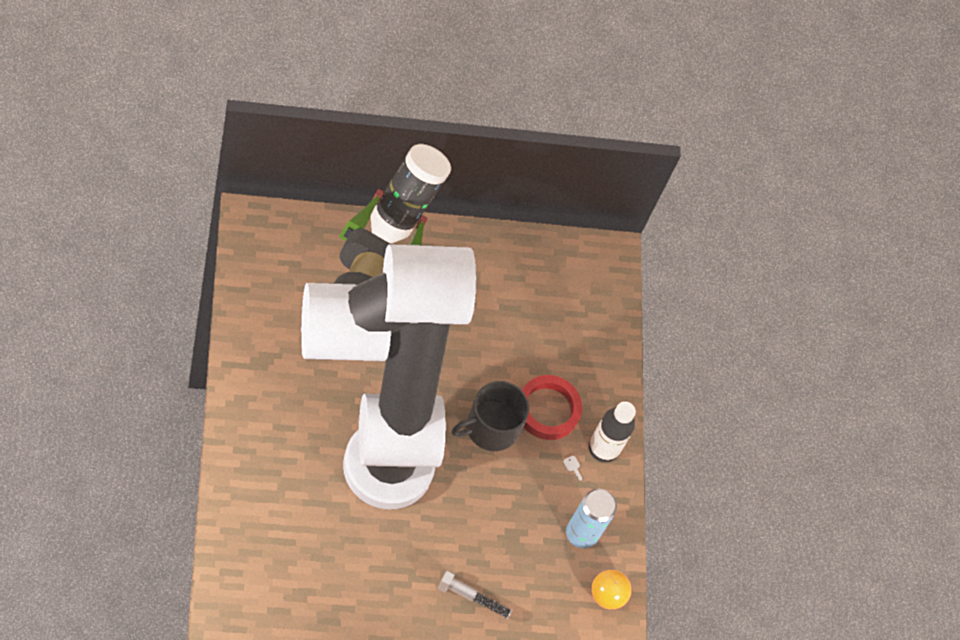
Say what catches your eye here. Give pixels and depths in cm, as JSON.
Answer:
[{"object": "bolt", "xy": [471, 594], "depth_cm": 344.9}, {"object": "mug", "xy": [495, 416], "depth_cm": 360.5}]

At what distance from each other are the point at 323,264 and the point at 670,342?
1226 mm

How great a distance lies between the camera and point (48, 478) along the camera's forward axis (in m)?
4.345

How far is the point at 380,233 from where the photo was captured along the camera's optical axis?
3.499 m

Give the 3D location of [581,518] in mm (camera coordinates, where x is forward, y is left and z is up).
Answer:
(3450, -155, -304)

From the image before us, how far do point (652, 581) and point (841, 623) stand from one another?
0.391 m

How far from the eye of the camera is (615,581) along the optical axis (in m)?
3.465

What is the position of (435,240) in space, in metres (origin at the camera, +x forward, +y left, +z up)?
(3.727, 0.074, 0.132)

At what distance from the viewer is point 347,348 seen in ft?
10.518

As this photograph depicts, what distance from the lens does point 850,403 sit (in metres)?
4.713

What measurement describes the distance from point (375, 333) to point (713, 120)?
76.00 inches

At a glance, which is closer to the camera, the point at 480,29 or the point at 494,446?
the point at 494,446

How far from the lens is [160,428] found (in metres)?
4.428

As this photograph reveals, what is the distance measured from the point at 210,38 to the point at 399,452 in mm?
1731

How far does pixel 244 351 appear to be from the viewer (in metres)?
3.583

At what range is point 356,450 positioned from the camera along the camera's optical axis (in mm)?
3506

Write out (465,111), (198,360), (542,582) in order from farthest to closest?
(465,111) > (198,360) > (542,582)

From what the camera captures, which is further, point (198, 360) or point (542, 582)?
point (198, 360)
